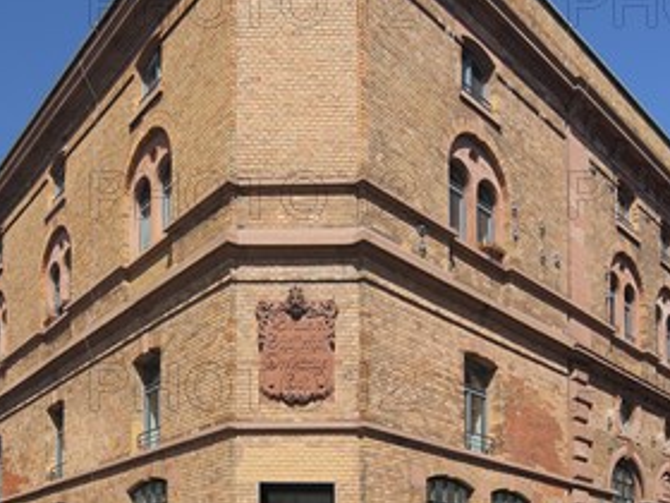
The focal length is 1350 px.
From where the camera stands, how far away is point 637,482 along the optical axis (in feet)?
105

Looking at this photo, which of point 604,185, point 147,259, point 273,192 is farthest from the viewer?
point 604,185

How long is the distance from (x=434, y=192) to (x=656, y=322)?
14.0m

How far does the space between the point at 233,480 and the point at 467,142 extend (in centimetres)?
816

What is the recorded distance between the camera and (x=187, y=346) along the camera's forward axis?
22312mm

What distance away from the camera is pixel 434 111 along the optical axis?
919 inches

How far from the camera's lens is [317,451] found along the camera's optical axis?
2017 cm

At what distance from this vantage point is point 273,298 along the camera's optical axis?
2069cm

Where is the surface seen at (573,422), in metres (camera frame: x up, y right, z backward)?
(-3.51, 4.88, -27.61)

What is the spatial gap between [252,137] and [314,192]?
1323mm

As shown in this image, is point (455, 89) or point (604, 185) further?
point (604, 185)

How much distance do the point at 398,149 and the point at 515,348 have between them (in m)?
5.39

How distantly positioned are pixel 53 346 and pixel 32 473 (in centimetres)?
347

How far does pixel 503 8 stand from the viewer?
83.9 ft

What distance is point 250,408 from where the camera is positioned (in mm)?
20332

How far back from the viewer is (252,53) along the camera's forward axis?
21262 mm

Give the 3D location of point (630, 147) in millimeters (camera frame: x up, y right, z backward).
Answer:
(2521, 7155, -32678)

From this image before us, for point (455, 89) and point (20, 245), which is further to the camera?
point (20, 245)

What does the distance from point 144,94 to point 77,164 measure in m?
4.90

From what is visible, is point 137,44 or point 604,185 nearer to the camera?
point 137,44

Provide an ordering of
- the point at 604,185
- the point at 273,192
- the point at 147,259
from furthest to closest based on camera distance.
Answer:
the point at 604,185, the point at 147,259, the point at 273,192

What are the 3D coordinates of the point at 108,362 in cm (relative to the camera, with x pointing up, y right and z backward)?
(-219, -446, -2649)

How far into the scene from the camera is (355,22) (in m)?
21.2
